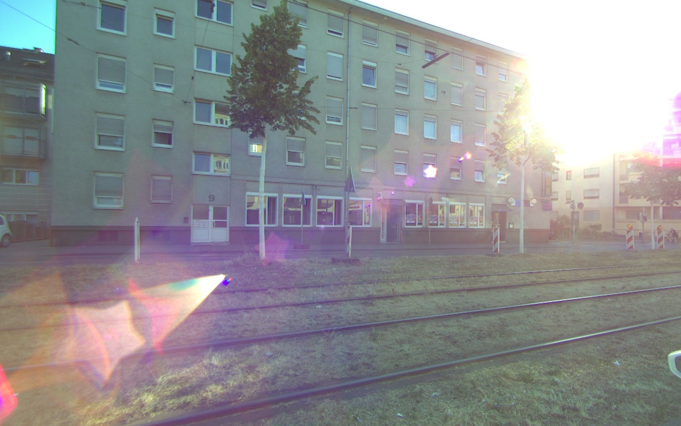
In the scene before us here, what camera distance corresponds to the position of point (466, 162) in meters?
27.1

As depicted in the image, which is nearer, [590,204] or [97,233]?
[97,233]

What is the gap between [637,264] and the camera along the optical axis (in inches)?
484

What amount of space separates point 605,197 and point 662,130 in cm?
942

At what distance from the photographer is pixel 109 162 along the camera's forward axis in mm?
16999

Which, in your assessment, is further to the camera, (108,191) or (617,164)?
(617,164)

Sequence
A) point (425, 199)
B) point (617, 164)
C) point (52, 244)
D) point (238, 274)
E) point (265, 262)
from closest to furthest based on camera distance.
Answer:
point (238, 274) → point (265, 262) → point (52, 244) → point (425, 199) → point (617, 164)

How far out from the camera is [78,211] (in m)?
16.5

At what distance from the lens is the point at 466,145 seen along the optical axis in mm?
27103

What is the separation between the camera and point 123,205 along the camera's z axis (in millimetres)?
17228

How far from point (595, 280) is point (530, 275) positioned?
4.86ft

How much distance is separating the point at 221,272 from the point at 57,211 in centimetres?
1279

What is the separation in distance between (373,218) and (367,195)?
59.0 inches

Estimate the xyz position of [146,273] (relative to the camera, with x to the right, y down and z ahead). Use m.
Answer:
(-4.32, 1.29, 7.90)

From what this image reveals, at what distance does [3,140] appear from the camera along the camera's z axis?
26.8 metres

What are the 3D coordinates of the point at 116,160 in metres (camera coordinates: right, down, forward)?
(-10.80, -2.43, 17.09)

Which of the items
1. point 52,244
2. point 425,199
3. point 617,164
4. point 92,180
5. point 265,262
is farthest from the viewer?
point 617,164

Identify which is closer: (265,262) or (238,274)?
(238,274)

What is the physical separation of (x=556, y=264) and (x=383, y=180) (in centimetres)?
1322

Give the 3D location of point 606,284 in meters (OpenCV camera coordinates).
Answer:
(6.29, 1.61, 8.28)

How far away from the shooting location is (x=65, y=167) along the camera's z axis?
1626 centimetres

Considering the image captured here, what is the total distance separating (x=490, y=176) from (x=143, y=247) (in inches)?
970

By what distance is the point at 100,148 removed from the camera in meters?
16.8
